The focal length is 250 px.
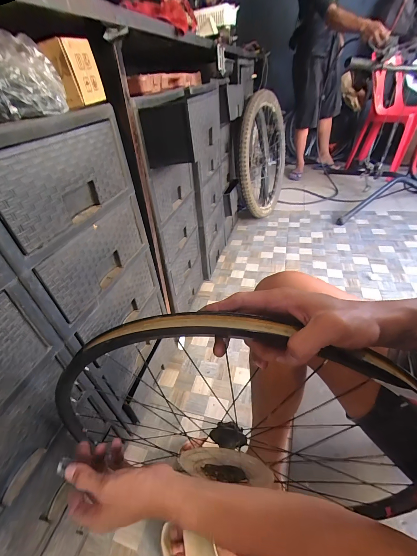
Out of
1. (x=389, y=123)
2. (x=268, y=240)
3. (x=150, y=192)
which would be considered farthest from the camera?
(x=389, y=123)

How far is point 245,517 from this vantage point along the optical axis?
0.250 metres

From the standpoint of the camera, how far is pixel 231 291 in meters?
1.217

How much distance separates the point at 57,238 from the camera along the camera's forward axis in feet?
1.357

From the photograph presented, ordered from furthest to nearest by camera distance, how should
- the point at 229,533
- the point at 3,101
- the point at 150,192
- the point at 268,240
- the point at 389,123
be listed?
1. the point at 389,123
2. the point at 268,240
3. the point at 150,192
4. the point at 3,101
5. the point at 229,533

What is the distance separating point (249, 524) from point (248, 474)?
114 millimetres

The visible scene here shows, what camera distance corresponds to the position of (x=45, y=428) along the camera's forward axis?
15.99 inches

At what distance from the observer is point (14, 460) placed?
35.4 cm

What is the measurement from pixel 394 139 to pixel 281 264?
181.2 centimetres

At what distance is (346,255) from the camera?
1426mm

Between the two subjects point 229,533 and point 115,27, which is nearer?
point 229,533

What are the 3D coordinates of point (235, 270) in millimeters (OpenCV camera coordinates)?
(143, -25, 1401)

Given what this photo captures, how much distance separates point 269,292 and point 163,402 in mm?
686

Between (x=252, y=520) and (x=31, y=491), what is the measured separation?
0.387 metres

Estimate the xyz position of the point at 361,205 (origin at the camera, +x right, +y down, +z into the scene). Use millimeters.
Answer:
(1048, -473, 1864)

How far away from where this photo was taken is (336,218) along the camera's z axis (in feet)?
5.794

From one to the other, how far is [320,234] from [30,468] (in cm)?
172.1

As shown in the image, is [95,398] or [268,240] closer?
[95,398]

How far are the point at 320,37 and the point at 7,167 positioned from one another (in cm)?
246.7

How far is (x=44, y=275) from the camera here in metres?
0.391

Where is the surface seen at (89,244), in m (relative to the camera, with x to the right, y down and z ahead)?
(-0.233, -0.059, 0.486)

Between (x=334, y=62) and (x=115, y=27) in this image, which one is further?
(x=334, y=62)

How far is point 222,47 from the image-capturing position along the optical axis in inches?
43.30
